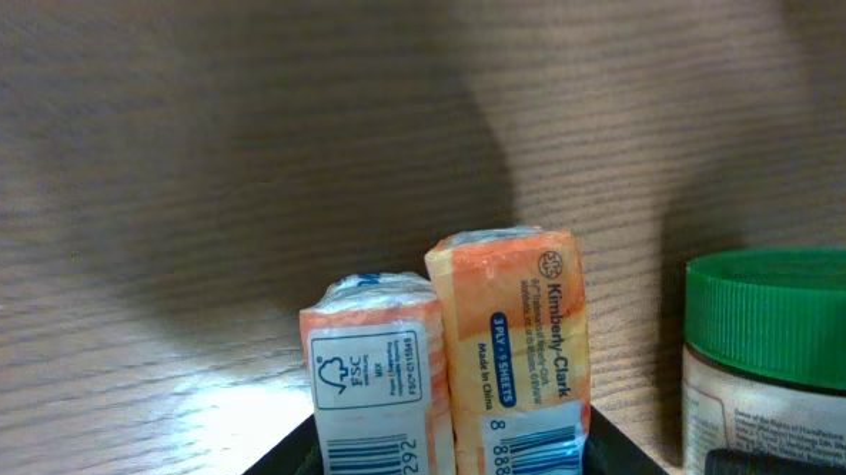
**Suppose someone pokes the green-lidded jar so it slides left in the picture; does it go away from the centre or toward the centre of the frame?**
Toward the centre.

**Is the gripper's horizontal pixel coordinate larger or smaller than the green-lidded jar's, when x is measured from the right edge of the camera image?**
Larger.

